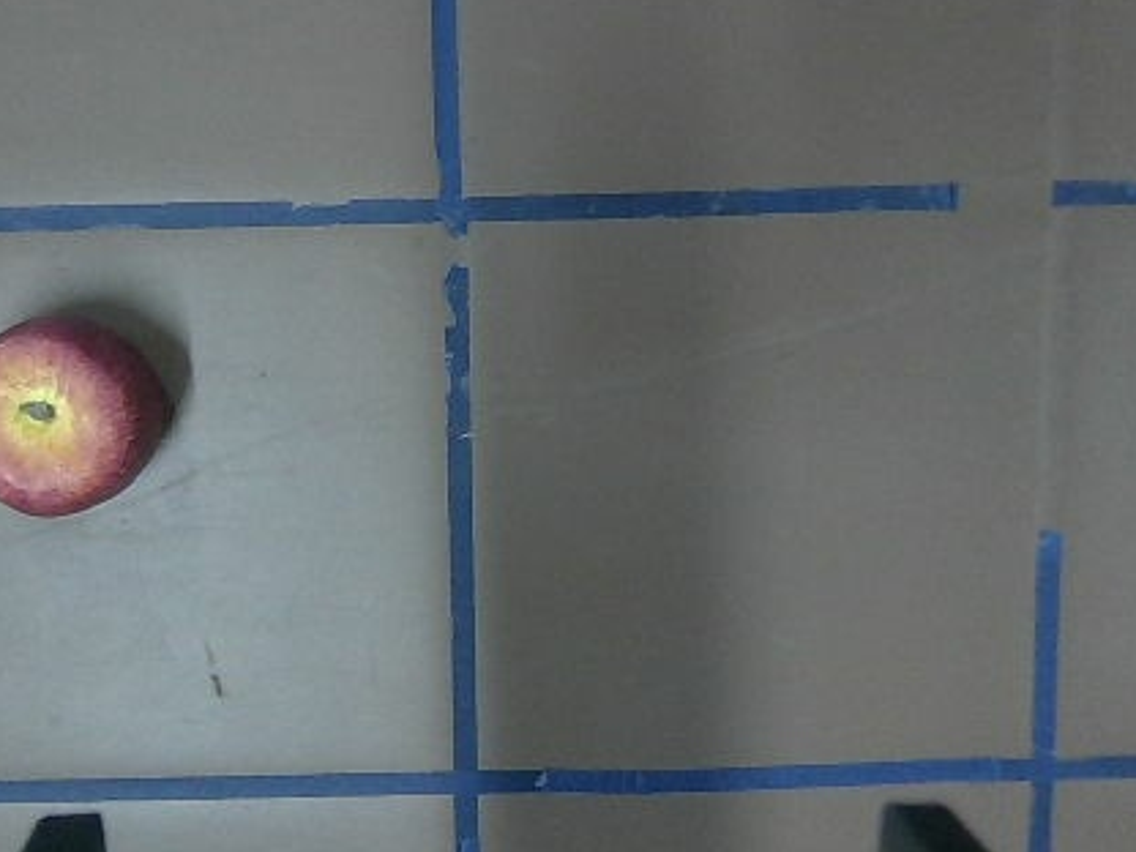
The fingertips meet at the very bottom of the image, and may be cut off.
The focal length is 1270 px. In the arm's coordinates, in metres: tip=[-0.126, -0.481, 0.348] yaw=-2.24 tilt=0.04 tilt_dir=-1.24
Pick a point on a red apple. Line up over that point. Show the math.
Red apple: pixel (61, 410)
Going straight down, the gripper lands at: (404, 458)
Error right in the picture: about -0.122 m
Error up in the picture: about 0.028 m
Picture right, in the arm's axes = (cos(yaw), sin(yaw)) = (cos(-2.24), sin(-2.24)) = (-0.620, -0.784)
Picture up, in the arm's axes = (-sin(yaw), cos(yaw)) = (0.784, -0.620)
Move = error right * picture right + error up * picture up = -0.122 * (-0.620, -0.784) + 0.028 * (0.784, -0.620) = (0.098, 0.078) m
Target = tip + move = (-0.126, -0.481) + (0.098, 0.078) = (-0.028, -0.403) m
Distance to move = sqrt(0.098^2 + 0.078^2) = 0.125 m
Lined up before moving (within 0.02 m)? 0.125 >= 0.02, so no
